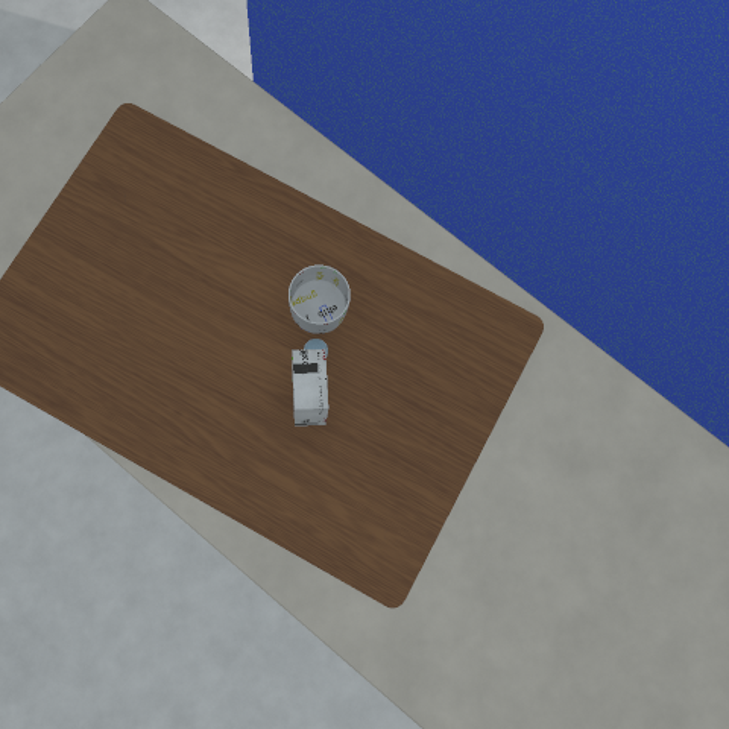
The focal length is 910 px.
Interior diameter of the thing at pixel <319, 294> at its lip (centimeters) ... 7.6 centimeters
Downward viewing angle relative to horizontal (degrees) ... 75 degrees
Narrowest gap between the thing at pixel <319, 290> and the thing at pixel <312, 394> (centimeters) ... 4.8 centimeters
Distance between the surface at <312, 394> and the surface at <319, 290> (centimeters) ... 19.5 centimeters
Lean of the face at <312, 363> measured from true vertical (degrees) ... 90 degrees
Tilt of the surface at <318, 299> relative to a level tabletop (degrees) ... 0 degrees
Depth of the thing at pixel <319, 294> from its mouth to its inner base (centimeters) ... 4.7 centimeters
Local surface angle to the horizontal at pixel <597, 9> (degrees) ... 90 degrees
